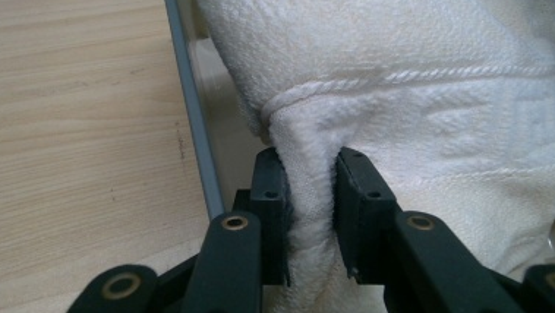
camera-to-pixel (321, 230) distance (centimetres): 9.1
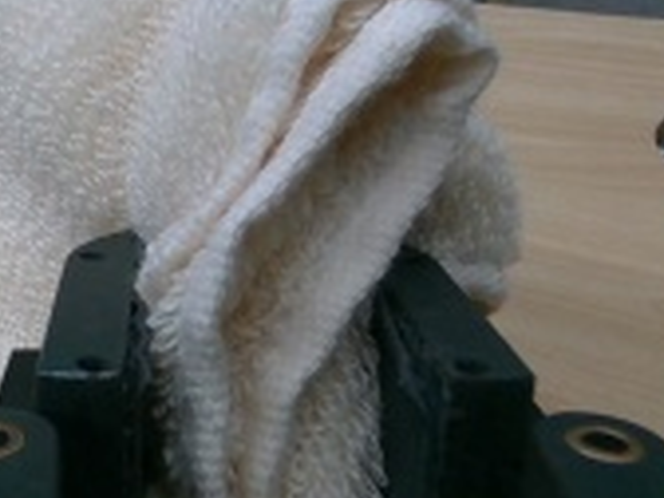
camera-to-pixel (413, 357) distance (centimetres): 8.1
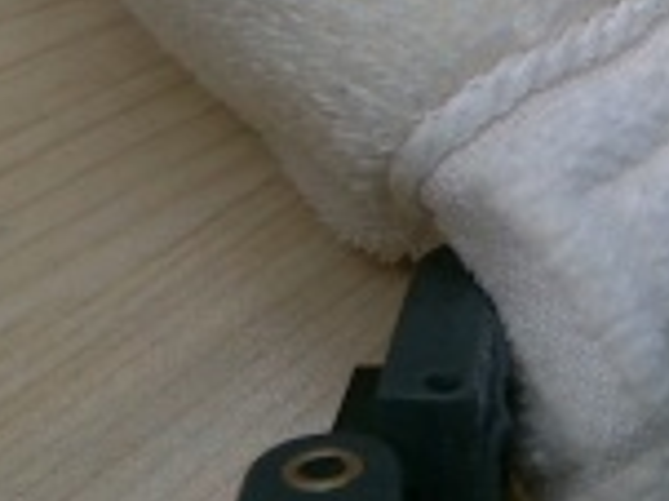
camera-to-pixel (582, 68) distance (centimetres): 9.2
